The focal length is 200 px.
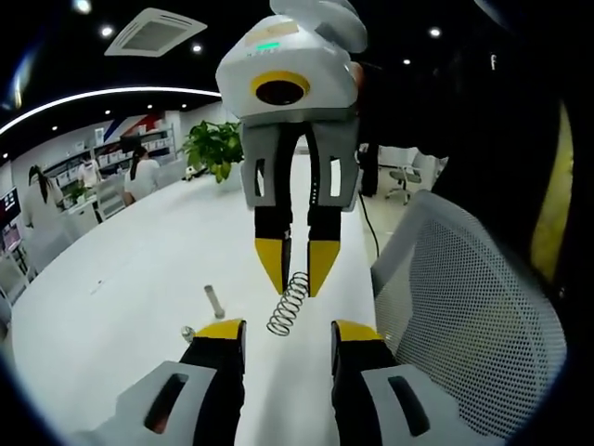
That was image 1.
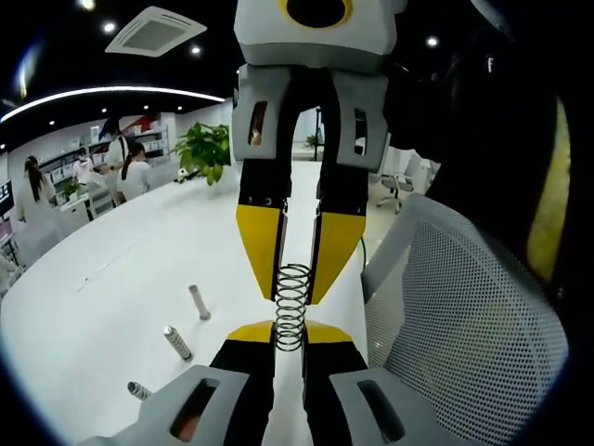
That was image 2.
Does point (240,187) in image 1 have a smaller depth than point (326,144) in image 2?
no
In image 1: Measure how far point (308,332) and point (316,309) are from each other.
4.0 cm
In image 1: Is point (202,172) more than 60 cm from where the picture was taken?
yes
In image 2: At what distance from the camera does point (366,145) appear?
8.5 cm
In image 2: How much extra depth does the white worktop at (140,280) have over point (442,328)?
15.3 cm
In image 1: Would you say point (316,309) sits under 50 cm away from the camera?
yes
